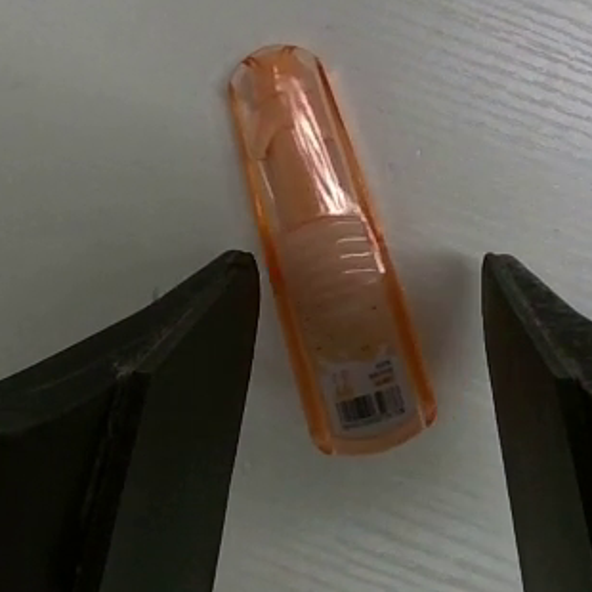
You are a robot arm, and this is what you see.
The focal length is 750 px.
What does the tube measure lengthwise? 3.3 inches
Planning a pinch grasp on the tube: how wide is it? 1.0 inches
